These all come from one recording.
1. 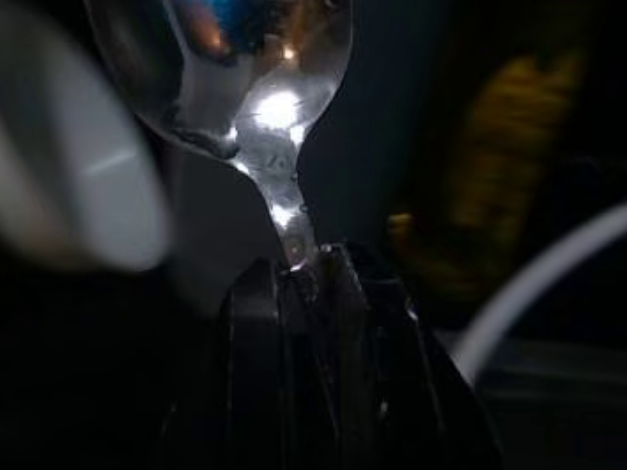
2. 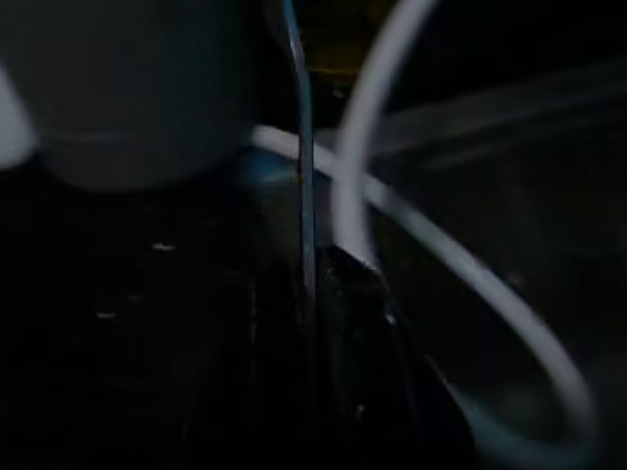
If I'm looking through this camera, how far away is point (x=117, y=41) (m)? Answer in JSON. {"answer_m": 0.266}
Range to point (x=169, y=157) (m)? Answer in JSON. {"answer_m": 0.304}
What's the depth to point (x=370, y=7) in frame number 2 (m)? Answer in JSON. {"answer_m": 0.349}
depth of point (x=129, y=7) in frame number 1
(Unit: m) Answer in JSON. {"answer_m": 0.120}
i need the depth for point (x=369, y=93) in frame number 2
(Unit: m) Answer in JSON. {"answer_m": 0.261}
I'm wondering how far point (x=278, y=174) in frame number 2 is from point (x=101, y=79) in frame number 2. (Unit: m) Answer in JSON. {"answer_m": 0.101}
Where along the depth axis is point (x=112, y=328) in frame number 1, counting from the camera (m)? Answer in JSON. {"answer_m": 0.339}
